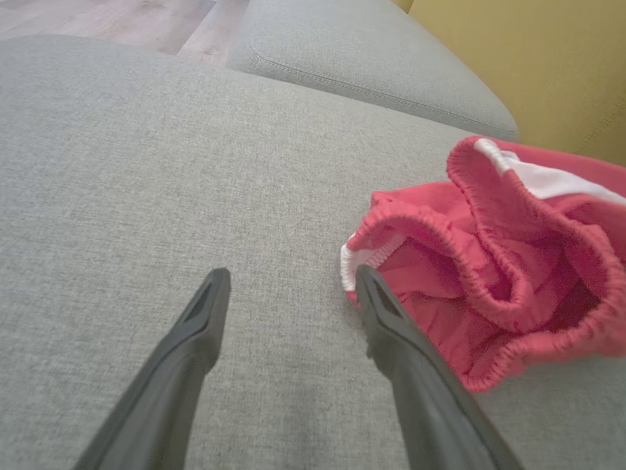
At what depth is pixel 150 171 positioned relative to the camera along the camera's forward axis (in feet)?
0.577

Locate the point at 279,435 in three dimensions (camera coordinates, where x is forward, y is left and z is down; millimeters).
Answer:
(110, 12, 72)

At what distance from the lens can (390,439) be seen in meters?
0.121

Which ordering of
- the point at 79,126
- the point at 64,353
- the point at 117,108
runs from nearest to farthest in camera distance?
the point at 64,353
the point at 79,126
the point at 117,108

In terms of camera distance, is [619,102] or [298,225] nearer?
[298,225]

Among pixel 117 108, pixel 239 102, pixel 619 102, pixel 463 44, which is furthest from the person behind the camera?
pixel 463 44

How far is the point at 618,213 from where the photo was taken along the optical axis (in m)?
0.144

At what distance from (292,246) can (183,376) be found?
0.344 ft

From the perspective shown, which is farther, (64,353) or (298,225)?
(298,225)

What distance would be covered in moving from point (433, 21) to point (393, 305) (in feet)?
4.407

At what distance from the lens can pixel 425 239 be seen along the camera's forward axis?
0.465 feet

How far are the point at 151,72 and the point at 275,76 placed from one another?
25.9 centimetres

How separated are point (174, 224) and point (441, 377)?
13.6cm

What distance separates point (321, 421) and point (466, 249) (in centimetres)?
9.0

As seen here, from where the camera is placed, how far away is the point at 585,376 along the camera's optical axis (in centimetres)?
16.7

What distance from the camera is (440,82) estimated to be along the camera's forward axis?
0.586m

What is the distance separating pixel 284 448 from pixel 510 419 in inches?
4.05

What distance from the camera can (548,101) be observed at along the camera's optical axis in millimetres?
635

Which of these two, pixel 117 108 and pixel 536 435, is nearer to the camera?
pixel 536 435

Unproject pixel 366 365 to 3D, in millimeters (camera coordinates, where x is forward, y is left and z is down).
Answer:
(136, -23, 56)

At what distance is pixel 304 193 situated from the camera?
0.199 metres

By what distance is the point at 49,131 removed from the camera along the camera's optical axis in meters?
0.179

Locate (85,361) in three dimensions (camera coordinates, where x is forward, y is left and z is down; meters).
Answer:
(0.106, 0.082, 0.046)
